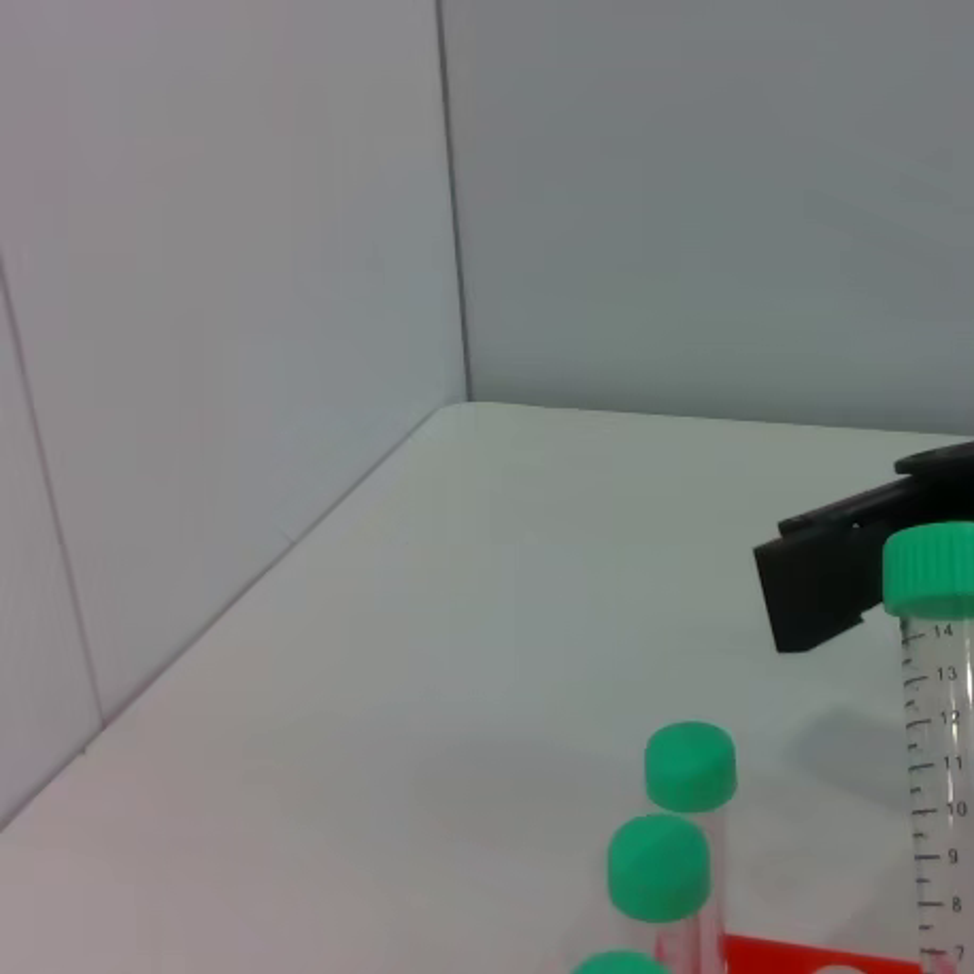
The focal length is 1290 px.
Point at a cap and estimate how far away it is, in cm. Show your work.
Location: (660, 851)
Endpoints: (659, 815), (659, 921)
Span in pixels = 921 − 815 = 106 px
Real span ≈ 2.1 cm
Depth = focal length × real span / span in pixels = 1290 × 2.1 / 106 = 25.6 cm
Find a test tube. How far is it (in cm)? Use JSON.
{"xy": [692, 756], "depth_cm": 28.7}
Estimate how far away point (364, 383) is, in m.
0.681
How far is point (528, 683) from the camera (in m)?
0.520
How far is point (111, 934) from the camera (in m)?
0.397
